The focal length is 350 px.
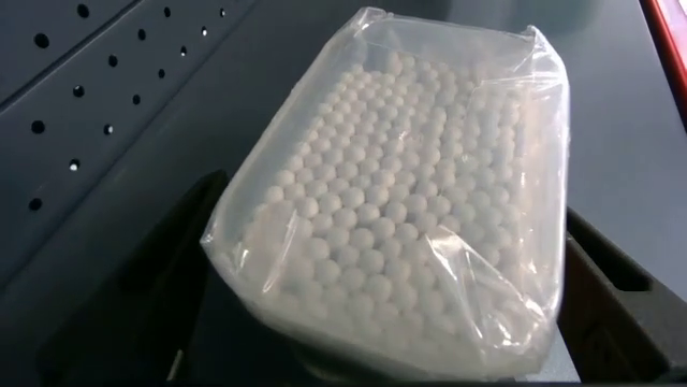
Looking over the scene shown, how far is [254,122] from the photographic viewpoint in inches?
8.03

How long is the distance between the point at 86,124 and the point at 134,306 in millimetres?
136

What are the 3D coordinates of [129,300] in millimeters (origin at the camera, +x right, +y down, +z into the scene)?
(-43, 20, 71)

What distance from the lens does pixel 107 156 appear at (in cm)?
18.0

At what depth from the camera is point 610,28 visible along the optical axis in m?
0.22

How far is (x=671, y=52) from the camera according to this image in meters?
0.20

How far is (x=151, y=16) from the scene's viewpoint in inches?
7.28

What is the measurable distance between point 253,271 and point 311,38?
9.13 inches

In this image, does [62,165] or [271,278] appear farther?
[62,165]

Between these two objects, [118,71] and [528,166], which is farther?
[118,71]

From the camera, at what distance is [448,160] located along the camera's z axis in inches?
3.10

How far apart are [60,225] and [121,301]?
4.98 inches

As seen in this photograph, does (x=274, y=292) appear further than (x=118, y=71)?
No

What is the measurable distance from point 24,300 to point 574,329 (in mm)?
195

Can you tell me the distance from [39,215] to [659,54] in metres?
0.33

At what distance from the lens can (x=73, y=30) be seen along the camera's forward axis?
149 mm

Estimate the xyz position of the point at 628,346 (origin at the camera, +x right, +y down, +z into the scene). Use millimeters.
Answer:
(56, 29, 70)

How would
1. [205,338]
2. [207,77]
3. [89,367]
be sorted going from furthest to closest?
[207,77], [205,338], [89,367]

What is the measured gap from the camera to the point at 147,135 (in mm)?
195

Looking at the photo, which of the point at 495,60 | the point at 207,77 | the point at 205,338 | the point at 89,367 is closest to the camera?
the point at 89,367

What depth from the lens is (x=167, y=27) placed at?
0.20 m

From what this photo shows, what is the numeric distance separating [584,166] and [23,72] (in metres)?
0.24

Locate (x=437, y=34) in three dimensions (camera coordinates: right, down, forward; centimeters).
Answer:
(2.3, -4.1, 8.8)
